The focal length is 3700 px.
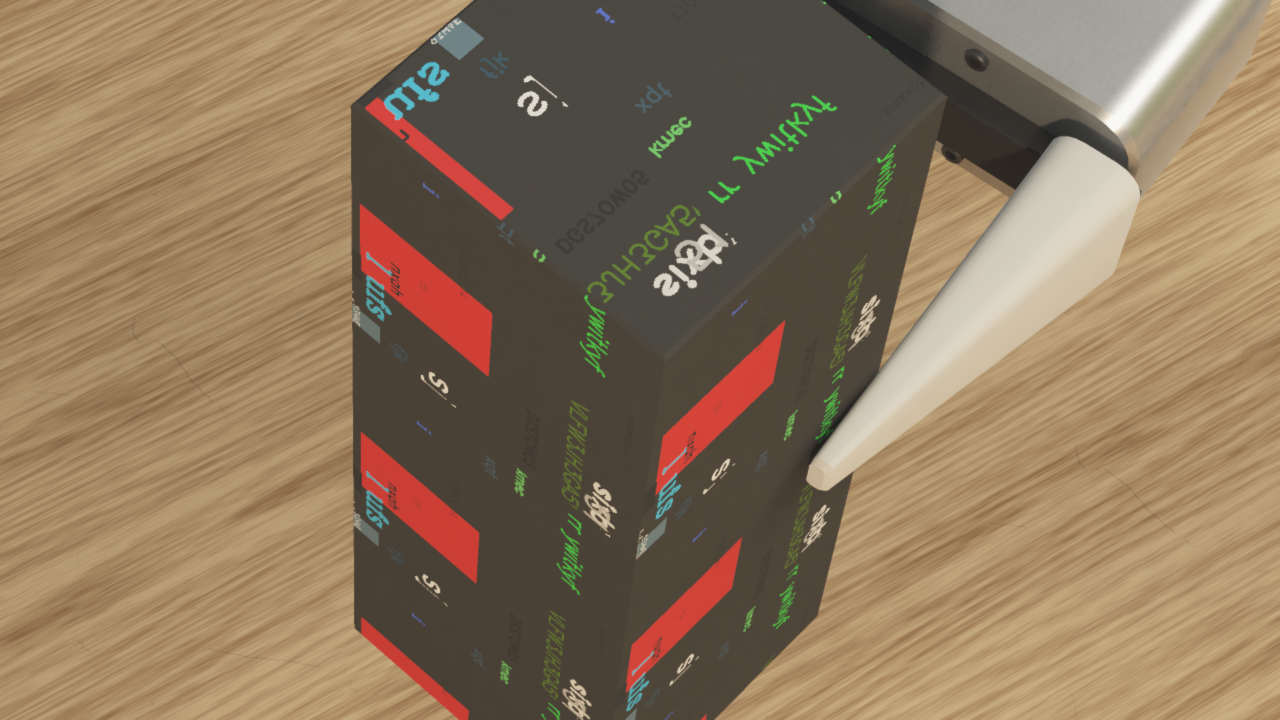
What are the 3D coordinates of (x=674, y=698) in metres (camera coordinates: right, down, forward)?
(0.007, 0.067, 0.732)

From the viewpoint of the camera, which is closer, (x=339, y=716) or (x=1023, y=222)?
(x=1023, y=222)

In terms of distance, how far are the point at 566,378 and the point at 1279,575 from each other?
19.20 inches

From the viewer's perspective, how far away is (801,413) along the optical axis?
667 millimetres

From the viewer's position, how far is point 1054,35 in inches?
28.03

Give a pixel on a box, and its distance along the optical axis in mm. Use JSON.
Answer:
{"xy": [617, 341], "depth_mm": 589}

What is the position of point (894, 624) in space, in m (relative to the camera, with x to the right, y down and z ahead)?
(0.072, 0.075, 1.044)

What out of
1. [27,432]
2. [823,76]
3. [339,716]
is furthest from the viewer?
[27,432]

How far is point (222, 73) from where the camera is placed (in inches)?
46.84

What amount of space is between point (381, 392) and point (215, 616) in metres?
0.384

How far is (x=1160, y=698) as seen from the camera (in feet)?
3.371

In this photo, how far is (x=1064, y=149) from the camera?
2.307 ft

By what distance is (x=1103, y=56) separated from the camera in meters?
0.710

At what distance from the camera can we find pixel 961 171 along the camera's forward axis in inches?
45.69

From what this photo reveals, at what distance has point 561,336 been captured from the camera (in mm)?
603

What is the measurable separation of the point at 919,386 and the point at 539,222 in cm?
12.1

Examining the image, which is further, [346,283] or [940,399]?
[346,283]

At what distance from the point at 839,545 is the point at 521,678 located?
34.8 centimetres
